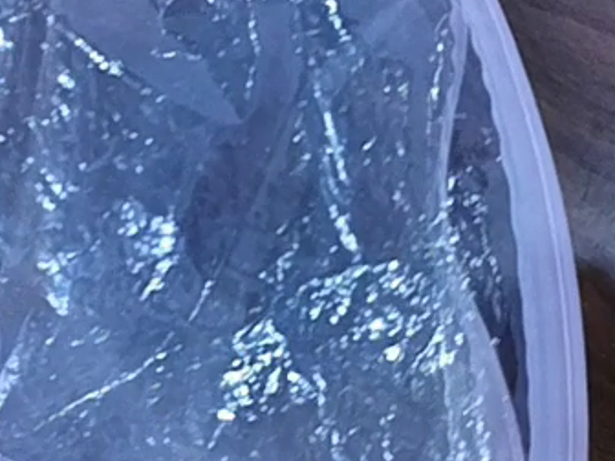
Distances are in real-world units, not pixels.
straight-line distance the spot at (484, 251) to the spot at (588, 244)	29 mm.
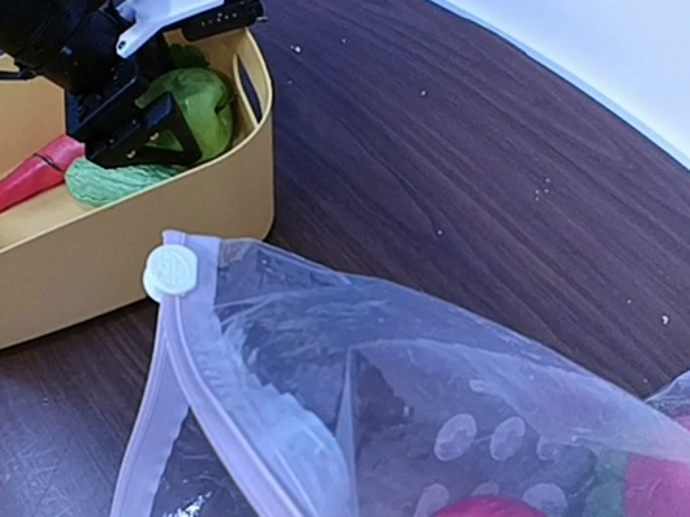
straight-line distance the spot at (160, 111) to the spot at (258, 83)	64 mm.
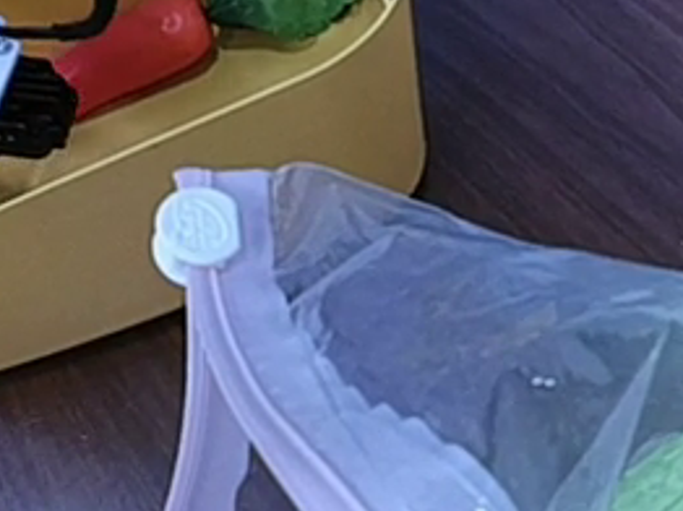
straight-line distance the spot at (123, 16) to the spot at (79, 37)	30 mm.
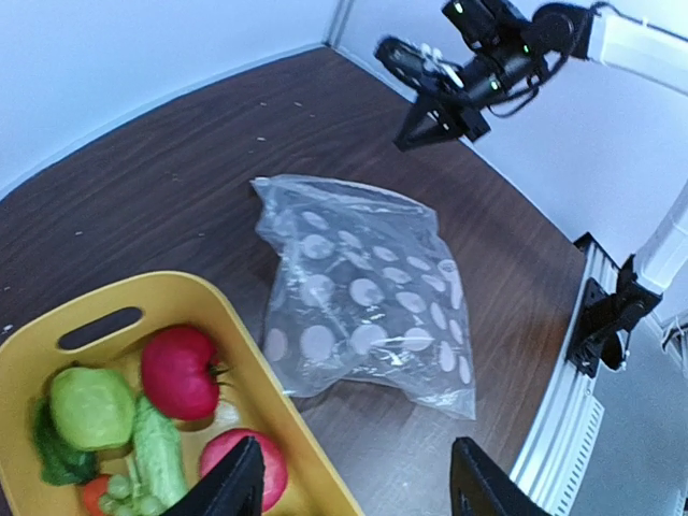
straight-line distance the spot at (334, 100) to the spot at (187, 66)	260 mm.
